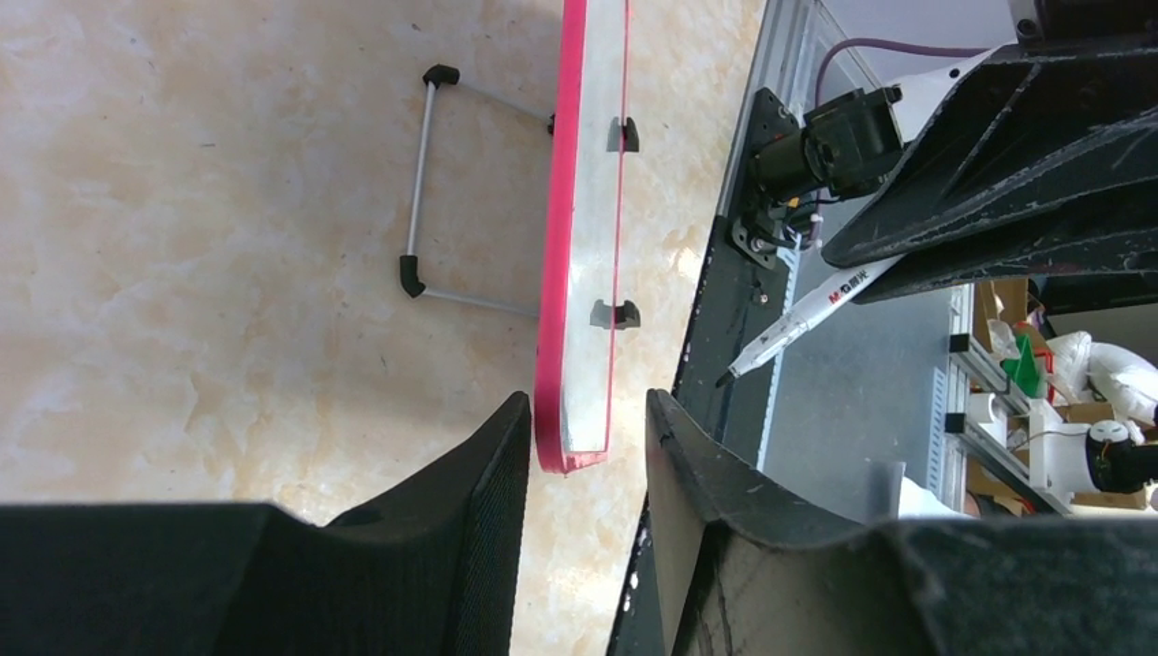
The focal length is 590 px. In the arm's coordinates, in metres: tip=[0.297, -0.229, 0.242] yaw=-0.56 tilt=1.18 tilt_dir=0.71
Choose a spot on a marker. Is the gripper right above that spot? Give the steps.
Marker: pixel (822, 301)
Where the gripper would land: (350, 432)
Gap right in the image ≈ 0.085 m
Gap up in the image ≈ 0.038 m
Image right, in the arm's axes = (cos(yaw), sin(yaw)) = (cos(-0.56), sin(-0.56)) = (0.847, -0.531)
Image up, in the arm's axes = (-sin(yaw), cos(yaw)) = (0.531, 0.847)
Move = gap right × image right + gap up × image up = 0.085 × (0.847, -0.531) + 0.038 × (0.531, 0.847) = (0.092, -0.013) m
New position = tip + move = (0.297, -0.229) + (0.092, -0.013) = (0.389, -0.242) m
Length of the move = √(0.092² + (-0.013)²) = 0.093 m
Lined up (within 0.02 m)? 0.093 ≥ 0.02, so no
